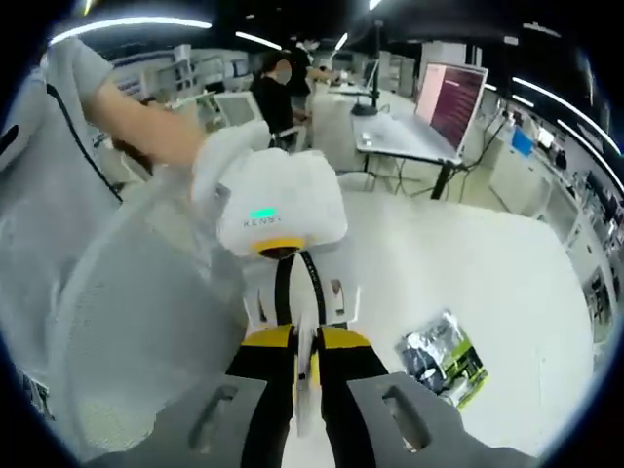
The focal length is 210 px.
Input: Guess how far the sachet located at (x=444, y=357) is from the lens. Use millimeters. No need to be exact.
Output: 210
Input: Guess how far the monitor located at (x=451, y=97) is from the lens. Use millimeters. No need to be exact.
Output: 337
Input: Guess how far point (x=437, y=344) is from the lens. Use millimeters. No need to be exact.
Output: 226
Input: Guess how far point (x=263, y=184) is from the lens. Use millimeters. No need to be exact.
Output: 90
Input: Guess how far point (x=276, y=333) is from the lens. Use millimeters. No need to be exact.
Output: 99
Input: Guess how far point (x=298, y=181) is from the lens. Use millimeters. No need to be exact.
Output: 91
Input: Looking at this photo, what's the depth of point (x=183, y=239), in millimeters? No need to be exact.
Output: 255
